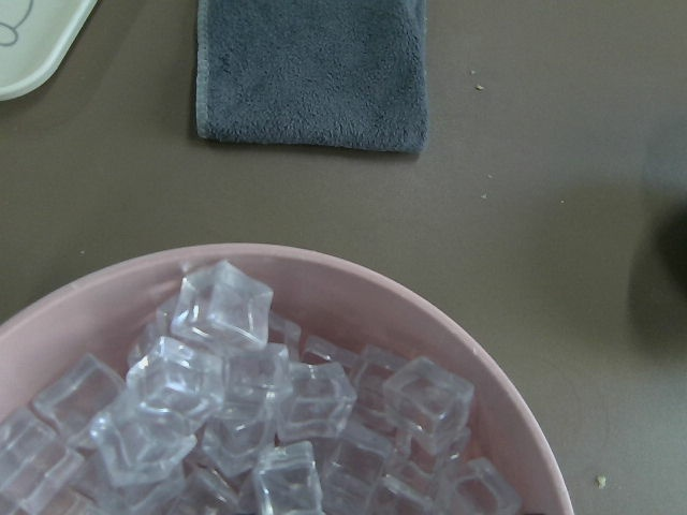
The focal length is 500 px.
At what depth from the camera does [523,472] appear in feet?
0.522

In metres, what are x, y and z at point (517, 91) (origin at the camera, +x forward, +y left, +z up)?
(0.298, -0.104, 0.099)

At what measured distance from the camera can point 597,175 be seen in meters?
0.293

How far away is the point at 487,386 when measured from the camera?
0.160m

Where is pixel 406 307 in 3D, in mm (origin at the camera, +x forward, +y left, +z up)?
(161, -20, -17)

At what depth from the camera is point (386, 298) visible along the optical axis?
16.2 cm

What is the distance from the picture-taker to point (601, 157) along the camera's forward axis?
29.7 cm

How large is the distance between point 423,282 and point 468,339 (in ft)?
0.349

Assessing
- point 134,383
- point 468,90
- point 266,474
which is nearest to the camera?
point 134,383

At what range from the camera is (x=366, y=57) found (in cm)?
27.4

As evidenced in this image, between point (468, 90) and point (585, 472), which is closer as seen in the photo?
point (585, 472)

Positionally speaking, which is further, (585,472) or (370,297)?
(585,472)

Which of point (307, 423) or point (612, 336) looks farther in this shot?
point (612, 336)

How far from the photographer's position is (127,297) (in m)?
0.155

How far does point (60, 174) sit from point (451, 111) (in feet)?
0.696

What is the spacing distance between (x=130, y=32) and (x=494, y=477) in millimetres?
278

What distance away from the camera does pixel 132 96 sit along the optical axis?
10.30 inches

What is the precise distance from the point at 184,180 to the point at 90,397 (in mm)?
125

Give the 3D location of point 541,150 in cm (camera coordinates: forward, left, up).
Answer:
(29.1, -11.5, 6.2)

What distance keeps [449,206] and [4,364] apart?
213 millimetres

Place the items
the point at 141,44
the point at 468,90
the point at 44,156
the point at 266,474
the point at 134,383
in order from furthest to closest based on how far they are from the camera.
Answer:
the point at 468,90 → the point at 141,44 → the point at 44,156 → the point at 266,474 → the point at 134,383

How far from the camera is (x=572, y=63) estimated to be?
30.9 centimetres

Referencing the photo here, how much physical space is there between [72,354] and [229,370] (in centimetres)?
5.2
